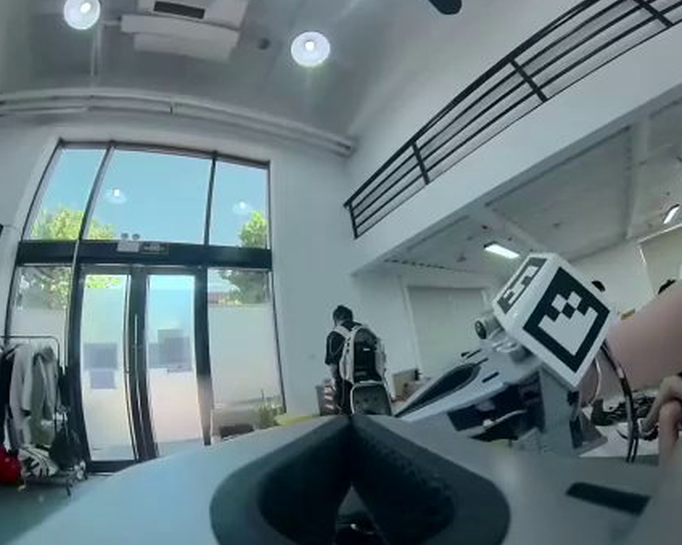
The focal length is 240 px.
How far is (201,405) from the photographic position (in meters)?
2.790

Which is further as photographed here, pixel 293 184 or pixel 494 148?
pixel 293 184

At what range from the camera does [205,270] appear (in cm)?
343.7

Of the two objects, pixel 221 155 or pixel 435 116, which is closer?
pixel 435 116

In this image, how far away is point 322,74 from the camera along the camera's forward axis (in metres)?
4.044

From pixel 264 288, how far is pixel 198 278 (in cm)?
101.9

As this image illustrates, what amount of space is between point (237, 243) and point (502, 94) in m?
4.306

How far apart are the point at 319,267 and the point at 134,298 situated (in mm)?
2881

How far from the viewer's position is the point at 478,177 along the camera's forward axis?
2.548m

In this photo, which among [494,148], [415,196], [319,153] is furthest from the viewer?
[319,153]

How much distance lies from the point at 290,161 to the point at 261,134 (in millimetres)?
792

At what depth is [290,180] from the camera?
4.444 metres

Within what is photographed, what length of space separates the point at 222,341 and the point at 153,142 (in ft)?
12.301

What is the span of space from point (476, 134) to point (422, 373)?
169.06 inches

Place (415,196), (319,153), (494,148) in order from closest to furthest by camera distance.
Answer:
(494,148), (415,196), (319,153)

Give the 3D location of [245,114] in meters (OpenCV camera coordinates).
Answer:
(-1.690, -2.814, 3.842)

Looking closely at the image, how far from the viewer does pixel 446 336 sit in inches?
209.12

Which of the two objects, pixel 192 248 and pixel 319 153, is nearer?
pixel 192 248

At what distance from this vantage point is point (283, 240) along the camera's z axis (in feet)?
13.142

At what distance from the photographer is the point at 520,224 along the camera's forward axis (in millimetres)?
3666

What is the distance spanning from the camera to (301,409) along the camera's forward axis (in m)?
3.253

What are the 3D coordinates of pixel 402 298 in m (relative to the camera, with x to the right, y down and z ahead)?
(1.291, 0.528, 4.942)

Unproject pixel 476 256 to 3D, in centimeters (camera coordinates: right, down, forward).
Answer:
(296.9, -39.9, 491.2)
